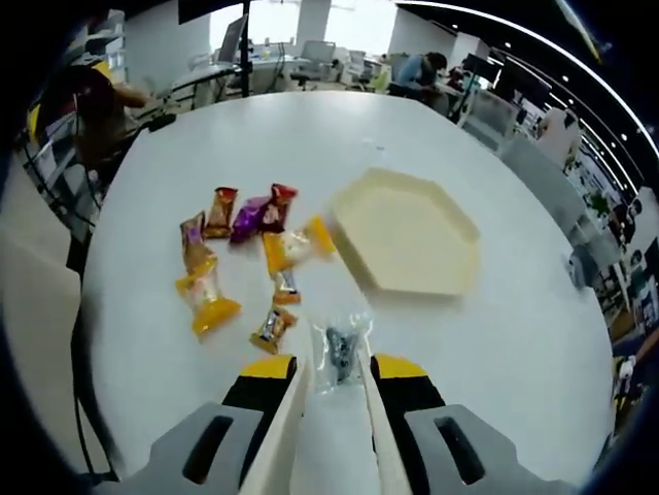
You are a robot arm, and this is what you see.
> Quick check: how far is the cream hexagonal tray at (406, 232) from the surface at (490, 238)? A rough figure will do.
19 cm
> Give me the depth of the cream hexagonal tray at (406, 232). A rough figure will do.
28 cm
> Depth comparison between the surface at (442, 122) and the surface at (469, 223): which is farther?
the surface at (442, 122)
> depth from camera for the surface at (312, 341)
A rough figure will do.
19 cm
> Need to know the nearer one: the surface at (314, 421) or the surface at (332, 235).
the surface at (314, 421)
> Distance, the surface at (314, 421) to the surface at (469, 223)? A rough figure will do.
32 cm
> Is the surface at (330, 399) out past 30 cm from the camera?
nope
